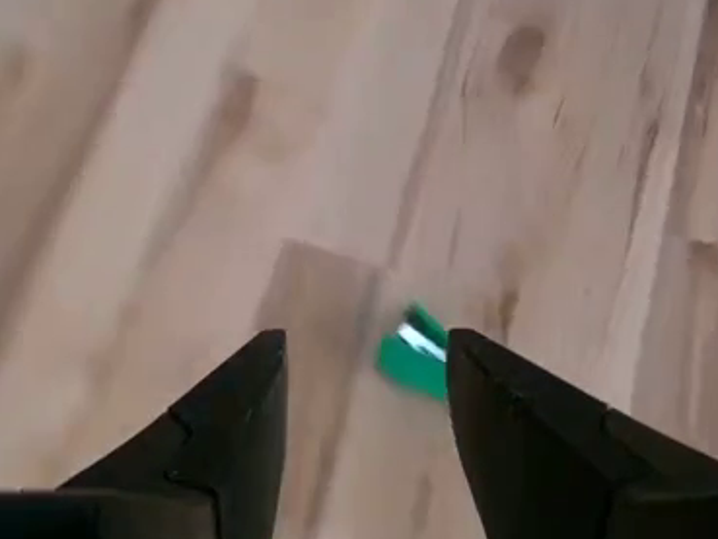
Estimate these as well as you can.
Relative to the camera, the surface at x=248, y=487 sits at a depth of 0.072 m.
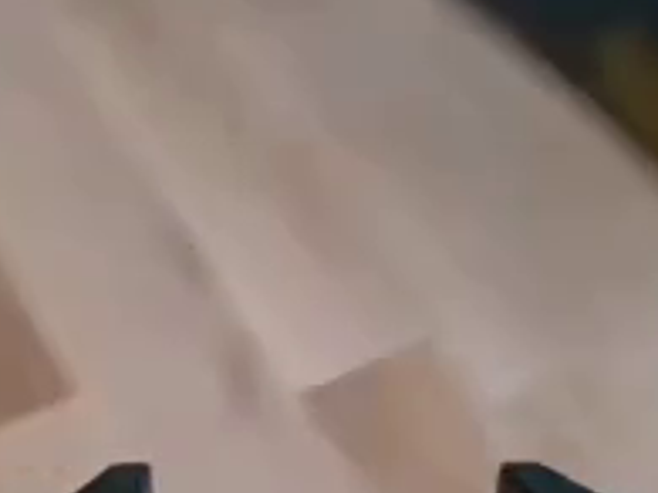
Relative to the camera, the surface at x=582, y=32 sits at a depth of 0.330 m.
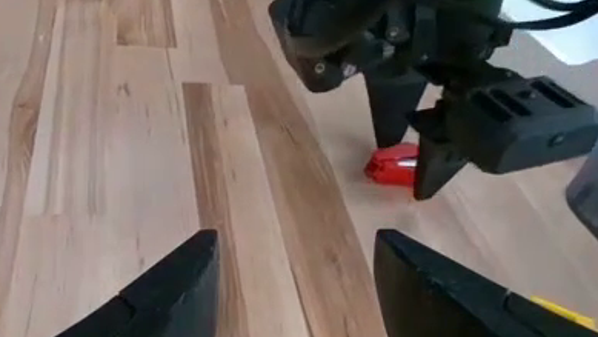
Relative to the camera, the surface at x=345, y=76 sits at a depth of 0.227 m.
